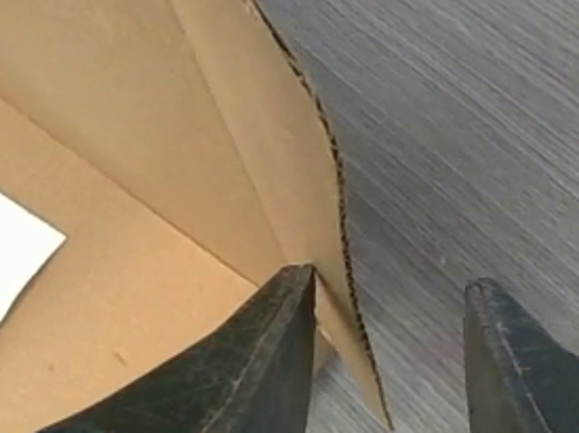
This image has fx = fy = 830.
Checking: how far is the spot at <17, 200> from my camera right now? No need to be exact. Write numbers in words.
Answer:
thirty-seven centimetres
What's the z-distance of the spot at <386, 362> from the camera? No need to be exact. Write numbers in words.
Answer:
thirty centimetres
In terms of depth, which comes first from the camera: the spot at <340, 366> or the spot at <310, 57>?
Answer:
the spot at <340, 366>
